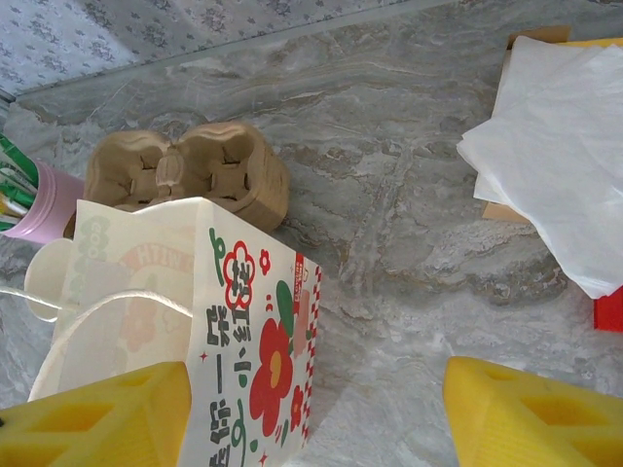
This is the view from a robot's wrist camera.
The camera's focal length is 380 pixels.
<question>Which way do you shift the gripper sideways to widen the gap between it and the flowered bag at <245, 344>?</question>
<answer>right</answer>
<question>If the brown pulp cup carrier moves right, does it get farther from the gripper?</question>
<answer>no</answer>
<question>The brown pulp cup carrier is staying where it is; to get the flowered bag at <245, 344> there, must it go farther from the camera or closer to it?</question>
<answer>farther</answer>
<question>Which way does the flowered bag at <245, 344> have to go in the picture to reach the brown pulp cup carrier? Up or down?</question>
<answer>up</answer>
